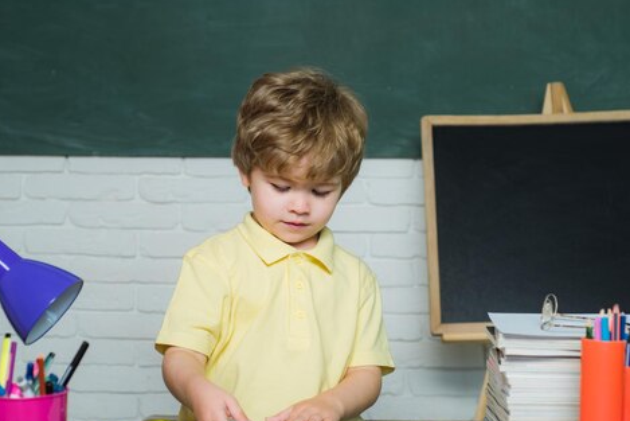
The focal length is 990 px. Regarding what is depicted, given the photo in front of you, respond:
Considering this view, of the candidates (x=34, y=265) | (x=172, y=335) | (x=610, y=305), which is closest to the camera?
(x=34, y=265)

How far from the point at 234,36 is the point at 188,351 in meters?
1.30

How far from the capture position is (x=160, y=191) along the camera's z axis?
8.85 feet

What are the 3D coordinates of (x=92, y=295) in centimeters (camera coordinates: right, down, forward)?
(-61, 23, 271)

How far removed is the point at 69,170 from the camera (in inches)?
106

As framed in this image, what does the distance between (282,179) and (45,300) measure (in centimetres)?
56

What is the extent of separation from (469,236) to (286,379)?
38.2 inches

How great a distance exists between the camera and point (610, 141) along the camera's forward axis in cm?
255

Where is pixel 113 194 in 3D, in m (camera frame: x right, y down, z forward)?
(-0.55, -0.04, 2.70)

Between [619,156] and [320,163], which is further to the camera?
[619,156]

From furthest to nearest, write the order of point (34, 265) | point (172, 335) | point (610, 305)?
1. point (610, 305)
2. point (172, 335)
3. point (34, 265)

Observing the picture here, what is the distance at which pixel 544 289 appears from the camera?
8.05 feet

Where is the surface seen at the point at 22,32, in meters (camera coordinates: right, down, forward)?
(-0.79, -0.48, 2.69)

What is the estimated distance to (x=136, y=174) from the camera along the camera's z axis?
8.84ft

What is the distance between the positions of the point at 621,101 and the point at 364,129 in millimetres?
1249

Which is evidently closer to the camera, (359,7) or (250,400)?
(250,400)

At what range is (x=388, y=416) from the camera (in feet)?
8.89

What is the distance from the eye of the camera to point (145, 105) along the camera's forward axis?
2.68m

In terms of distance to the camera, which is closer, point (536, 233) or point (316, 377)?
point (316, 377)

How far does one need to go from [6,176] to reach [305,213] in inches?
52.7

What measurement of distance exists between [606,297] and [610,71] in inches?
25.6

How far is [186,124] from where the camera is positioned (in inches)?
106

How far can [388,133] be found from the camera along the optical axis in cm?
270
